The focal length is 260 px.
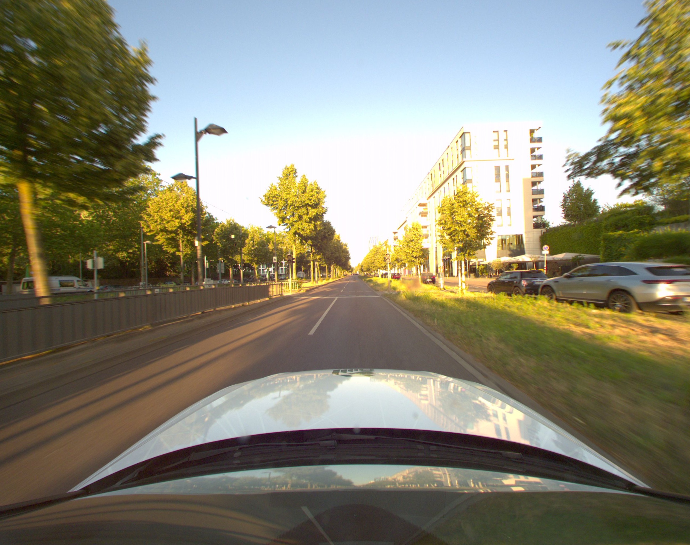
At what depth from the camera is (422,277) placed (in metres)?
30.1

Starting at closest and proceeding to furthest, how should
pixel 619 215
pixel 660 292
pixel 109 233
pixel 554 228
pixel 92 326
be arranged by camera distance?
pixel 92 326 < pixel 660 292 < pixel 619 215 < pixel 109 233 < pixel 554 228

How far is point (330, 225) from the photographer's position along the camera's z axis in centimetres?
3412

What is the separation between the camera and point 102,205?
5678 millimetres

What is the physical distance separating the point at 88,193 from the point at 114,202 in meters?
0.49

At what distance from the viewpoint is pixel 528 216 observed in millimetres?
42878

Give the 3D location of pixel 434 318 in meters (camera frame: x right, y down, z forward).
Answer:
(2.39, 1.32, 7.32)

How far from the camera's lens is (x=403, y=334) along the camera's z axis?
645cm

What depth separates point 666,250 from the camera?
17251mm

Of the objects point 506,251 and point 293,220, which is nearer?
point 293,220

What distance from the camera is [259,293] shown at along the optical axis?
525 inches

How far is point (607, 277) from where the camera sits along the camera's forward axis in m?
8.27

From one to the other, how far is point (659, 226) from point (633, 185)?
26.3m

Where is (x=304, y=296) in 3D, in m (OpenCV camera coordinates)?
(-3.28, 1.80, 18.51)

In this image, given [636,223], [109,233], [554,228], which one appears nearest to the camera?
[636,223]

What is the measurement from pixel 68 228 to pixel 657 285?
4006 centimetres

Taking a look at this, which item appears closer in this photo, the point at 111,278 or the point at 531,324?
the point at 531,324

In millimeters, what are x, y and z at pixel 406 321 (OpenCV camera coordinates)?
(1747, 1538, 7983)

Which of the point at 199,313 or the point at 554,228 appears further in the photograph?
the point at 554,228

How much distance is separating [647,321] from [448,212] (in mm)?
9764

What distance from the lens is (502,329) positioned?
5858 millimetres

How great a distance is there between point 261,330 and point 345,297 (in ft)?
33.2

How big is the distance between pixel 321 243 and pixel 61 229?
25.4 meters
